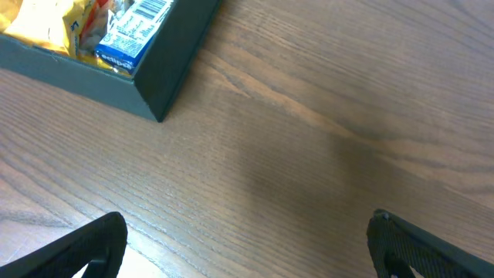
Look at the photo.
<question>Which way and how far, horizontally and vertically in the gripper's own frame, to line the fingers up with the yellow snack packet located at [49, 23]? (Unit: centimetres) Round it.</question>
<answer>left: 15 cm; up: 7 cm</answer>
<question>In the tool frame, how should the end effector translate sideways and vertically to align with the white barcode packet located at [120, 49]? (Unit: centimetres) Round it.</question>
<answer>left: 10 cm; up: 5 cm</answer>
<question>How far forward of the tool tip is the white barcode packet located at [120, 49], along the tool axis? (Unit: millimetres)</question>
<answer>around 128 mm</answer>
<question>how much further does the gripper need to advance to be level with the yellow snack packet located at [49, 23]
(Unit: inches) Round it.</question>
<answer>around 5 in</answer>
